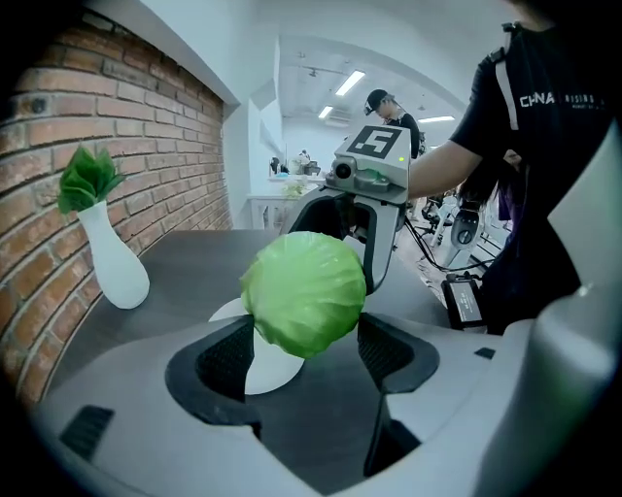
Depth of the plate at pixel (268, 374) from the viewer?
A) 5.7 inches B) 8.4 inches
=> A)
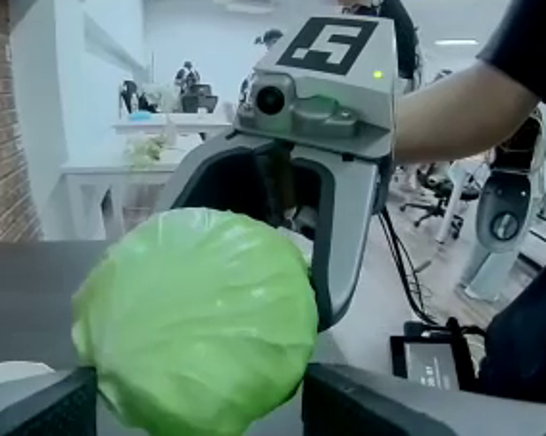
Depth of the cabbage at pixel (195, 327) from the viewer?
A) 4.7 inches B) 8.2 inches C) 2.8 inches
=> C)
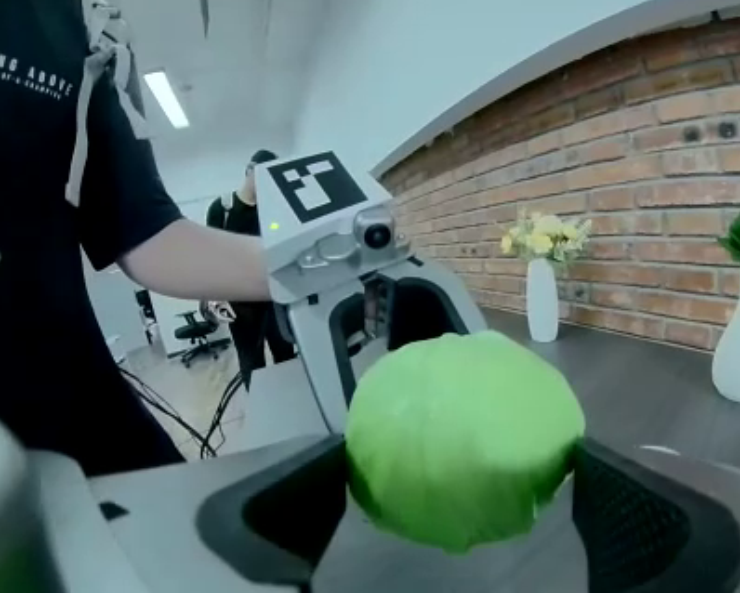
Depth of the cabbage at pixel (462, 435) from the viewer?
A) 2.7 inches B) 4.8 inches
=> A)
